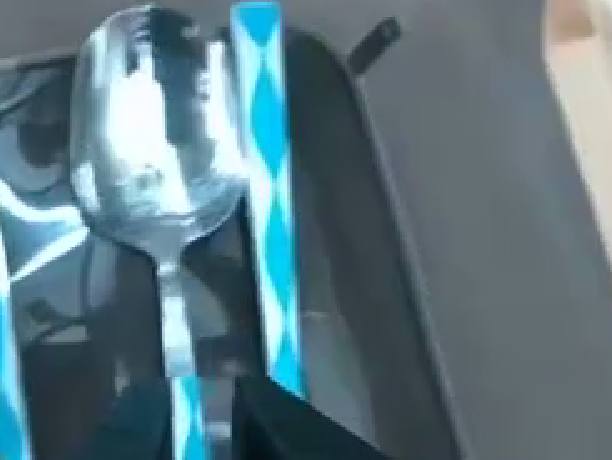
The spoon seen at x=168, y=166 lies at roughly 15.1 centimetres from the camera.
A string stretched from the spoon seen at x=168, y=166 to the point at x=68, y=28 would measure 5.3 centimetres.
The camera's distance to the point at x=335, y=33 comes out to 20.1 centimetres.
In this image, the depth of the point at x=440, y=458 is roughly 18.6 centimetres.
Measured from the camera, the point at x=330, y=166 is 19.3 centimetres away.
